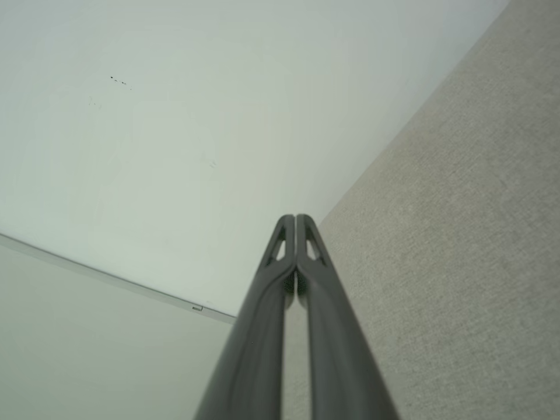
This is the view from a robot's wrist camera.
From where this photo was taken, how far away is the surface at [385, 266]? Give it in centimetres. Answer in a sentence. -> The surface at [385, 266] sits about 28.5 cm away.
Report the point-to-point distance between the surface at [415, 41] and the surface at [476, 62]. Give it in centimetres. Tell me briefly. -> Just about 23.5 cm.
Give me the depth of the surface at [353, 201]. Give it in centimetres. Answer in a sentence. -> It's 43.8 cm away.
How far does the surface at [353, 201] sit from the surface at [385, 266]? Give it in centimetres. Tell me briefly. -> Just about 16.8 cm.
